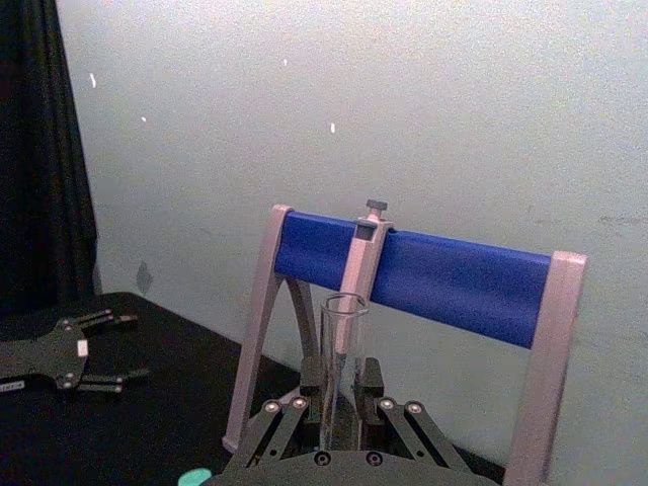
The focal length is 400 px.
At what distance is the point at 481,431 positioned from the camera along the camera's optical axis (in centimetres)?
45.4

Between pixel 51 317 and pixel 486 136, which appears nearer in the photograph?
pixel 486 136

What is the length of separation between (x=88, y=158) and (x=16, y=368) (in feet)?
2.19

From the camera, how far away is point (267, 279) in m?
0.43

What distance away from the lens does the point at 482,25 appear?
0.38 meters

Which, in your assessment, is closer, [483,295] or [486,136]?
[483,295]

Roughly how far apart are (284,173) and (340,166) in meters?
0.10

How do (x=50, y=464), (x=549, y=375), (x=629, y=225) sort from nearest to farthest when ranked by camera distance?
1. (x=549, y=375)
2. (x=629, y=225)
3. (x=50, y=464)

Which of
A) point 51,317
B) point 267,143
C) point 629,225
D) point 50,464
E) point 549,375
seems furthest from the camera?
point 51,317

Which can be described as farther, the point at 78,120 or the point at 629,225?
the point at 78,120

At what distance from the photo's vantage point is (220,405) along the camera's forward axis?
0.53 meters

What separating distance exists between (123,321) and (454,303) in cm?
34.8

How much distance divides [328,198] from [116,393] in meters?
0.32

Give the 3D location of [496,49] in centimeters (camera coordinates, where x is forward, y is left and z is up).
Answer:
(37.7, -16.7, 18.5)

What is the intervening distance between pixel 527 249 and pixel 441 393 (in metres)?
0.20

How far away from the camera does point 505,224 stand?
1.313 ft

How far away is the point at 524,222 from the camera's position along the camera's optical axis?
1.275 feet

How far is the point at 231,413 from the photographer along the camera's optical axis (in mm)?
442

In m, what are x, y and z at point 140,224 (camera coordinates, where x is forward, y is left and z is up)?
(0.817, 0.373, 0.039)

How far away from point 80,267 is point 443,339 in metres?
0.85

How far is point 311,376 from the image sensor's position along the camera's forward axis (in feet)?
0.47

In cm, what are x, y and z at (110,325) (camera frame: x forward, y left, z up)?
(43.4, 23.1, -9.0)

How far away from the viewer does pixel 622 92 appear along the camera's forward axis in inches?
12.91
